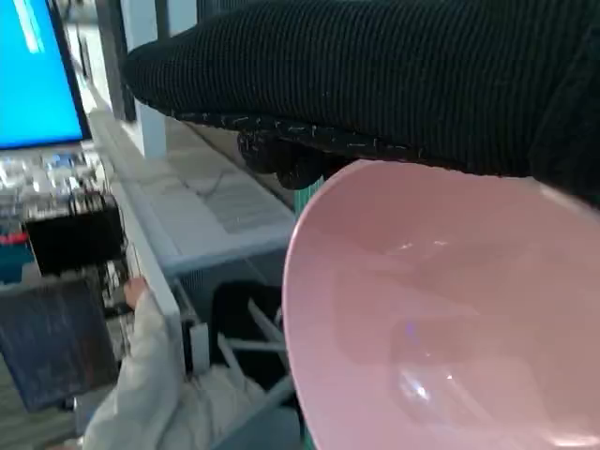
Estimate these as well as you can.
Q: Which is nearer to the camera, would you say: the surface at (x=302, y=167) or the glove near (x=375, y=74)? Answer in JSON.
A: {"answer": "glove near (x=375, y=74)"}
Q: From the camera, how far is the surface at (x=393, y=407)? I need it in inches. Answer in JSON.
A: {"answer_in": 6.3}
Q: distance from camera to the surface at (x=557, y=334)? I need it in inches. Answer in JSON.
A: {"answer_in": 4.9}
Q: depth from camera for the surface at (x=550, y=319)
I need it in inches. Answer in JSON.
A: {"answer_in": 5.0}
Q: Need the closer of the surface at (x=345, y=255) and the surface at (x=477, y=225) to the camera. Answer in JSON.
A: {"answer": "surface at (x=477, y=225)"}
